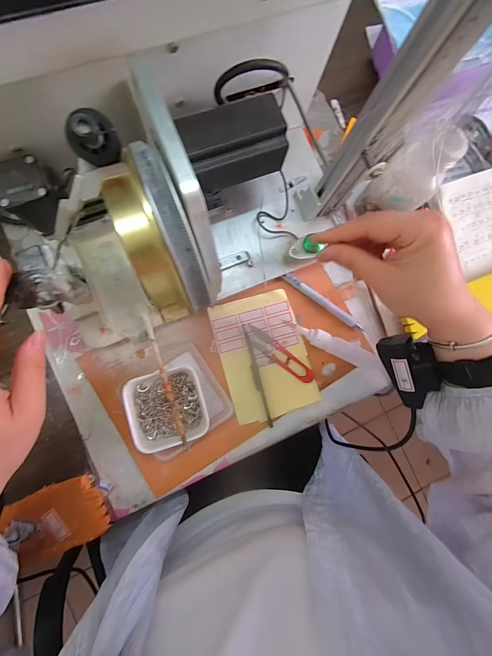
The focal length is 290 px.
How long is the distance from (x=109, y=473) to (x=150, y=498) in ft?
0.18

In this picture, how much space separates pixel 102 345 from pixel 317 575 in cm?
29.8

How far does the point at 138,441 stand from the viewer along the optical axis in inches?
12.28

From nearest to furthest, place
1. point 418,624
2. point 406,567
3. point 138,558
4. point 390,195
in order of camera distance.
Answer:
point 418,624 < point 406,567 < point 138,558 < point 390,195

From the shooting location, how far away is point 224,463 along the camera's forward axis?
35.2cm

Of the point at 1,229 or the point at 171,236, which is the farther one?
the point at 1,229

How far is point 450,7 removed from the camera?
149 mm

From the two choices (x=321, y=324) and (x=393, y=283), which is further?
(x=321, y=324)

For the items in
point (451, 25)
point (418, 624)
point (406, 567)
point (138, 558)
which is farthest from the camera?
point (138, 558)

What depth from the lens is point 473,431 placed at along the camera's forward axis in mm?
250

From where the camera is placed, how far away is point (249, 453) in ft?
1.18

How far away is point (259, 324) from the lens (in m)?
0.37

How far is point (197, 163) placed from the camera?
0.26 m

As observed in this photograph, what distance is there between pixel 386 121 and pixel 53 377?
0.41m

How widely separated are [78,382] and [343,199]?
38.9 cm

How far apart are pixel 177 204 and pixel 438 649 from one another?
0.980 feet

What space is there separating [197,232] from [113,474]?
0.30 meters

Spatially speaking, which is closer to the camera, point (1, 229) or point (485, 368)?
point (485, 368)

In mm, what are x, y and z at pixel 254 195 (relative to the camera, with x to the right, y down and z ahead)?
(10, -170, 372)

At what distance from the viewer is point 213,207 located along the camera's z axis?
0.36 metres

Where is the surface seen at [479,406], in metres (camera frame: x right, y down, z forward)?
(0.198, 0.066, 0.246)

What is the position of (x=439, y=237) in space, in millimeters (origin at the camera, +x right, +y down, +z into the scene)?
(140, -66, 210)

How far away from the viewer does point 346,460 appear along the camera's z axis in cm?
39.2
